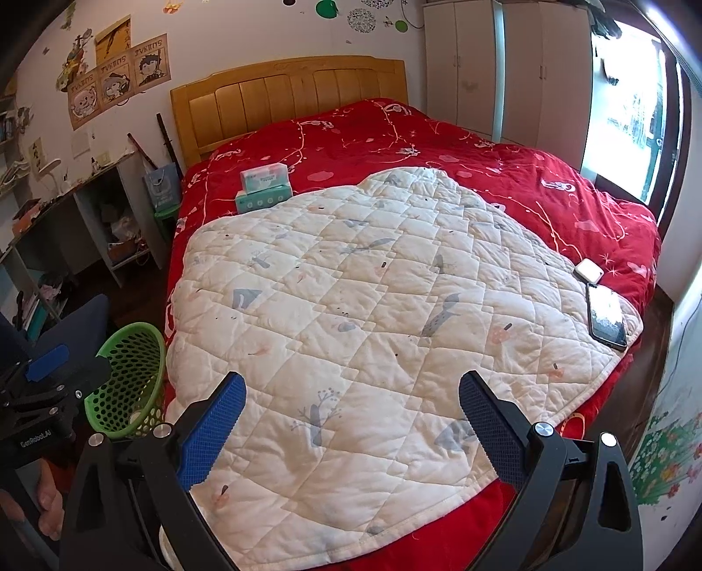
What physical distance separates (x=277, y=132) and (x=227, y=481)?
1627 millimetres

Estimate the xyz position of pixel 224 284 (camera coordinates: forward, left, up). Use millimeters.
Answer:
(397, 200, 23)

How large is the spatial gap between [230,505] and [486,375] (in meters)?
0.30

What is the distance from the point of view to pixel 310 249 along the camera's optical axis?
0.49 meters

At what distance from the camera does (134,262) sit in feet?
4.55

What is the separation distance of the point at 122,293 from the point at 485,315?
6.286 feet

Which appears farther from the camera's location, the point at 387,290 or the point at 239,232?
the point at 239,232

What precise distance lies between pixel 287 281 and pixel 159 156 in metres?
1.83

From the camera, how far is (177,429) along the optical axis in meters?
0.06

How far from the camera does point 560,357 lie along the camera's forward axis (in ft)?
0.82

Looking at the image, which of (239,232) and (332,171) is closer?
(239,232)

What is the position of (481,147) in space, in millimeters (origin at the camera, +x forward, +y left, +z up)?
(1131, -689, 793)

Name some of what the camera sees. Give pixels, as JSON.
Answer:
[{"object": "phone", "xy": [608, 316]}, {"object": "small white box", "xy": [589, 269]}]

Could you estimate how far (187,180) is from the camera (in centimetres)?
126.2

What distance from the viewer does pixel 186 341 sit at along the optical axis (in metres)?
0.33

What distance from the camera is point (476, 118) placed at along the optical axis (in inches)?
63.19

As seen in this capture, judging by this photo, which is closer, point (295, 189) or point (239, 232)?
point (239, 232)

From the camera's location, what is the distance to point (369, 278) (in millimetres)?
417
